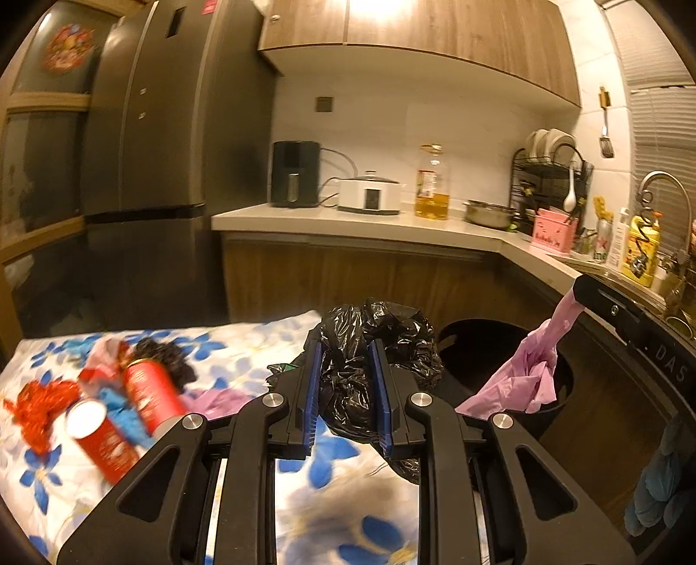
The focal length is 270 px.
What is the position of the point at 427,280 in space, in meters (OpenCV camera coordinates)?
(0.273, -0.013, 0.875)

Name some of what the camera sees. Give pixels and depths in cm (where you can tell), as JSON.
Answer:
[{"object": "black trash bin", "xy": [491, 343], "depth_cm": 42.2}, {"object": "crumpled black plastic bag", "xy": [346, 369], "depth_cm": 11.6}, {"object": "floral tablecloth", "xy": [243, 343], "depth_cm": 44.9}, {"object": "pink plastic bag", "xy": [530, 369]}, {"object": "red mesh wad", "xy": [35, 408]}]

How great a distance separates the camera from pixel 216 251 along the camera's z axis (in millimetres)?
890

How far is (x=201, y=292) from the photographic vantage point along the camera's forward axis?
0.818m

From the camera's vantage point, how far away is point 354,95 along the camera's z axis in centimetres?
113.9

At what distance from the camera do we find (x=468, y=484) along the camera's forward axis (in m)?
0.046

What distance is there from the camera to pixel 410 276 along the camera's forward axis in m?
0.876

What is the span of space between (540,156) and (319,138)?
1100 millimetres

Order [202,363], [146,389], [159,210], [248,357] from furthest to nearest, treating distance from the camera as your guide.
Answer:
[159,210], [248,357], [202,363], [146,389]

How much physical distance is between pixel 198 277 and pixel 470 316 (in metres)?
0.964

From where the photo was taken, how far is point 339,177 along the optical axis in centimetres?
128.1

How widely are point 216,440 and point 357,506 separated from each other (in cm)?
20.8

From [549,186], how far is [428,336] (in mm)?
1539

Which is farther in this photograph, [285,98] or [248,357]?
[285,98]

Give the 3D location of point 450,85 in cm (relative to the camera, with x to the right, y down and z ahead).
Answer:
(55.0, -104.7, 104.8)

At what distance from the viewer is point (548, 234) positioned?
0.707 meters

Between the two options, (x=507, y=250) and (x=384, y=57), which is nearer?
(x=507, y=250)

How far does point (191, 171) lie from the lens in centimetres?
66.5
